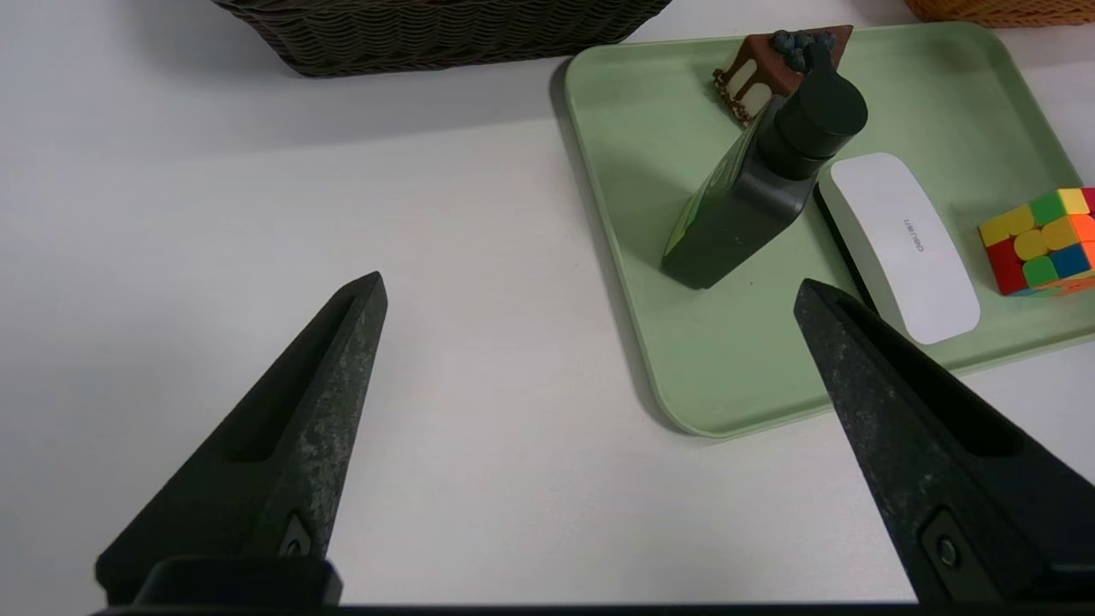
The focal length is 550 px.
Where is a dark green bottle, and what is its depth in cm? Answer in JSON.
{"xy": [747, 204], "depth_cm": 25.4}
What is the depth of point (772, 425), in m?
0.31
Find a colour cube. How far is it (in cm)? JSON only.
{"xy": [1039, 238], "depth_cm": 35.5}
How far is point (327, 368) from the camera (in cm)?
9.1
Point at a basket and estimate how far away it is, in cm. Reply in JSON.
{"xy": [336, 37], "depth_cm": 30.0}
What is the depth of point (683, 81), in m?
0.39
